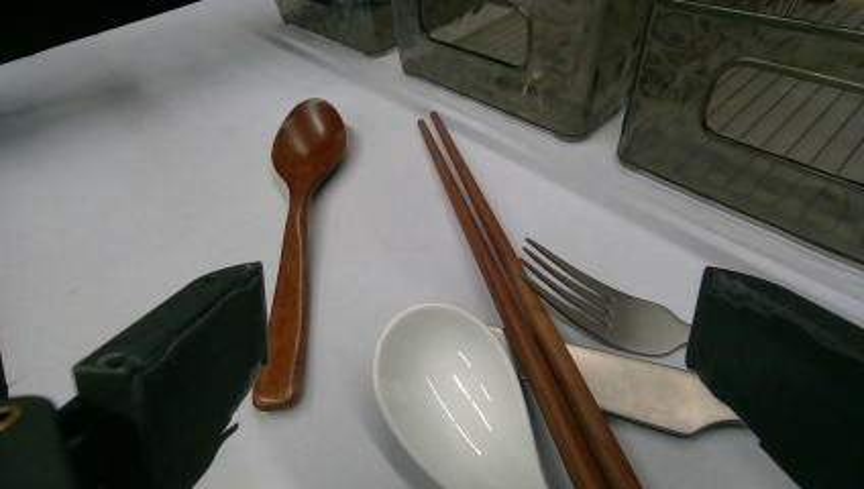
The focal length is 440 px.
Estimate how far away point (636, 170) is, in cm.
21.1
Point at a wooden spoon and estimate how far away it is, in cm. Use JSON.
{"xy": [310, 137], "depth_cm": 23.6}
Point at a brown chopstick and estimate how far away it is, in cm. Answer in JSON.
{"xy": [573, 382], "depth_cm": 13.2}
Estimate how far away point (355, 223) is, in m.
0.21
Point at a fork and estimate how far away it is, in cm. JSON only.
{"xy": [630, 322], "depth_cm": 15.6}
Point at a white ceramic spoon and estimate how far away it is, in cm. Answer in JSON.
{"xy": [449, 392], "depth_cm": 13.3}
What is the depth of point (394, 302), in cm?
17.7
